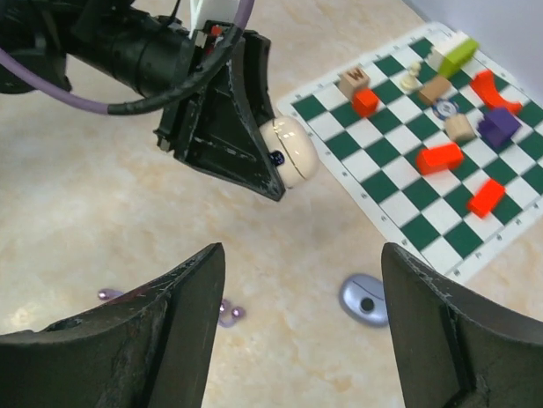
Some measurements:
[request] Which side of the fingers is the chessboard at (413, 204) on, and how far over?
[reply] 12.7 centimeters to the right
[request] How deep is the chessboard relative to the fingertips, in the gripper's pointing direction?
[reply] Around 21.7 centimeters
